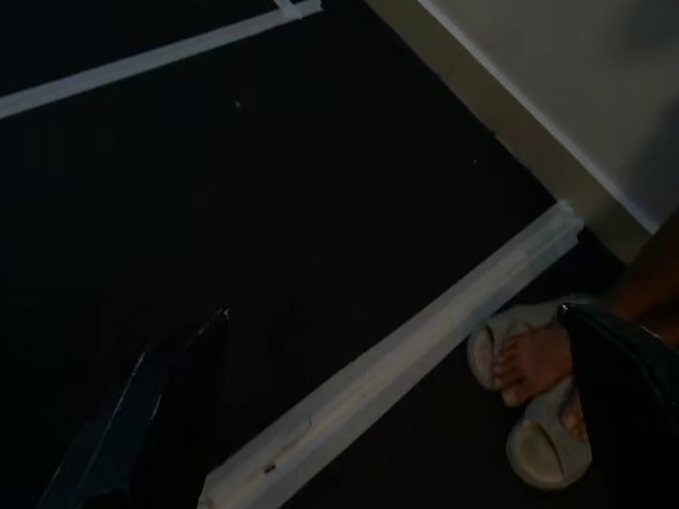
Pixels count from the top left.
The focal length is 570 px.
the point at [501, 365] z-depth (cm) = 88.6
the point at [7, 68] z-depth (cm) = 92.3
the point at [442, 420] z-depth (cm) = 85.0
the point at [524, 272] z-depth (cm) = 101.2
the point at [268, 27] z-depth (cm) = 112.1
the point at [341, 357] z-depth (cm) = 85.5
